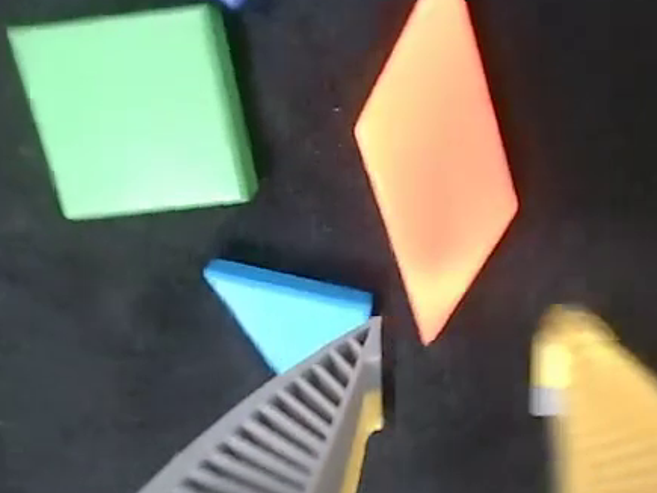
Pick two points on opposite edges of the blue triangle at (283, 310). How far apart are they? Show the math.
Actual size ≈ 2.0 cm
Edges: (271, 368), (291, 276)
Size in the image = √((291 - 271)² + (368 - 276)²) = 94 px
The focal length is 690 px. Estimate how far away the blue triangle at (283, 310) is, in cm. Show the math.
Distance = focal length × actual size / size in the image = 690 × 2.0 / 94 = 14.7 cm
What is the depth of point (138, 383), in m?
0.15
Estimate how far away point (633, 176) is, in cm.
13.6
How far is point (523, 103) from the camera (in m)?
0.13
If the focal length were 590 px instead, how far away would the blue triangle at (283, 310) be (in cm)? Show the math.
Distance = focal length × actual size / size in the image = 590 × 2.0 / 94 = 12.6 cm
